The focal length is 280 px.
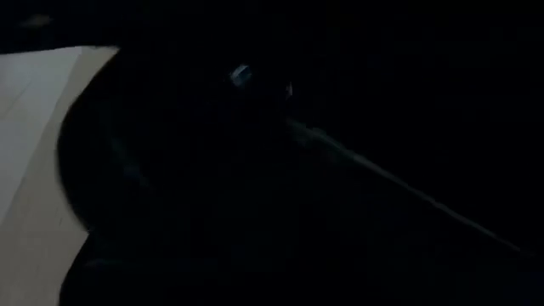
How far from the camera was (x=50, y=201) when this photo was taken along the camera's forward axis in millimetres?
125

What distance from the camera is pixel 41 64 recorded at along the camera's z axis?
17.1 centimetres

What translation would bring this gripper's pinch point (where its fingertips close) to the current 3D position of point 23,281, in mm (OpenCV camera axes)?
(-110, 32, 0)

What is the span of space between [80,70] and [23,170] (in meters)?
0.067

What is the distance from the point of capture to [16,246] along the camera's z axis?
11.6 cm

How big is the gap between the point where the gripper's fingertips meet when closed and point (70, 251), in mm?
98

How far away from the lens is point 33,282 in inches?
4.29

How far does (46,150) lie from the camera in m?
0.139

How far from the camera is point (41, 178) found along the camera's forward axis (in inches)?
5.18

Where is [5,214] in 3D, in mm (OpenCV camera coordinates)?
(-121, 27, 123)

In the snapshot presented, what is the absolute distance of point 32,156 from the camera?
13.8cm

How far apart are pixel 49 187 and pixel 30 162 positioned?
0.068 feet

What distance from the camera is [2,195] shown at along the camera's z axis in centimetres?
12.8

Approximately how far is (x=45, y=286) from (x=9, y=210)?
4.3 cm

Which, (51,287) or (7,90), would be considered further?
(7,90)

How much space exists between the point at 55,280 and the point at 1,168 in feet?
0.227

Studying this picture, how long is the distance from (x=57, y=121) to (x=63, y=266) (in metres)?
0.080

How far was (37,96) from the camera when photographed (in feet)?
0.517

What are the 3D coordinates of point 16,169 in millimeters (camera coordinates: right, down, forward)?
(-127, 8, 134)

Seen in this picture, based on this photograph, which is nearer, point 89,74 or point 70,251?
point 70,251

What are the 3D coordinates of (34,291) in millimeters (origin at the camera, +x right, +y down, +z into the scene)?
(-94, 54, 107)

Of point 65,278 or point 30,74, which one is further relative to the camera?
point 30,74

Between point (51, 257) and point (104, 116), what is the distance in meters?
0.064

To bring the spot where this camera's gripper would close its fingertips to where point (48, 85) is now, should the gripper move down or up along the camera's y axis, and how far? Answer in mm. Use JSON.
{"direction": "up", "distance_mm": 59}
